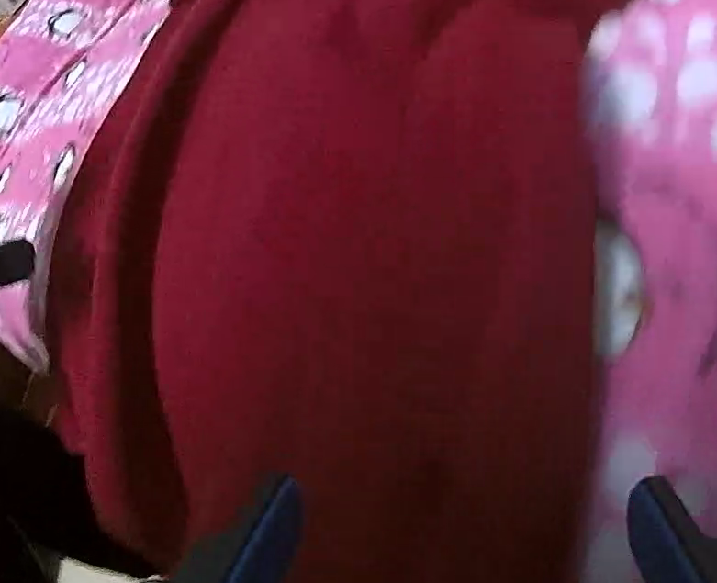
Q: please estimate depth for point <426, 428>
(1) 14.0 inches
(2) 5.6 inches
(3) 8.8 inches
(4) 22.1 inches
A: 2
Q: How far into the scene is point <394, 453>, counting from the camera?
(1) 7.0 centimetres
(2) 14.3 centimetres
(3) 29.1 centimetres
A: 2
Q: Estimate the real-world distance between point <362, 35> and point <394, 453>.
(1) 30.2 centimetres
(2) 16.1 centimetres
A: 2
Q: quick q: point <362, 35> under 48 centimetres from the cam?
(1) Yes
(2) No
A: 1
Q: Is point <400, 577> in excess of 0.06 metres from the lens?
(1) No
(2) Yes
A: 2
